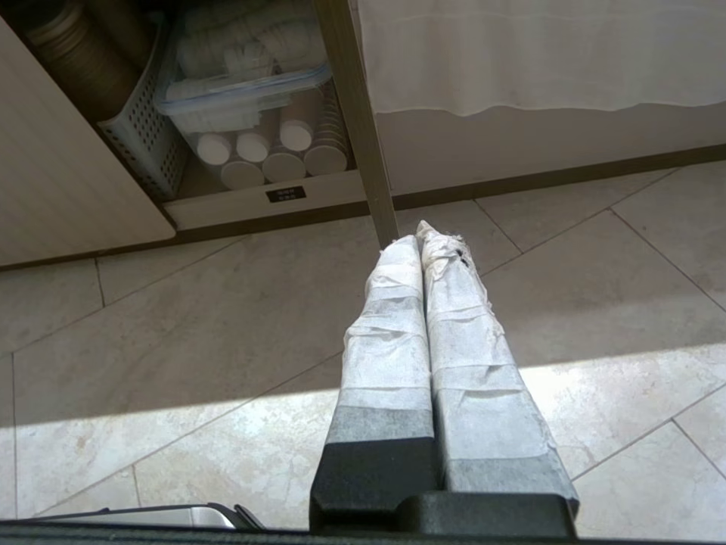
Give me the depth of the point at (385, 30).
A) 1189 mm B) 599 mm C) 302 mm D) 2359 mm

B)

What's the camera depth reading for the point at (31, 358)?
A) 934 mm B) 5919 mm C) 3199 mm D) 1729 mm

A)

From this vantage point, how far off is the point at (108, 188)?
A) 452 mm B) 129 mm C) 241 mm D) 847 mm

D)

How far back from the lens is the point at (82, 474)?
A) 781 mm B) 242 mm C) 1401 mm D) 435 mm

A)

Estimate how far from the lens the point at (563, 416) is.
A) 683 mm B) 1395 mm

A)

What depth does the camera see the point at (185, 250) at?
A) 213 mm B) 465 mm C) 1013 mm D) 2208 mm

C)

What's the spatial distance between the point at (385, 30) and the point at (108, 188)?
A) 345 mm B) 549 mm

B)

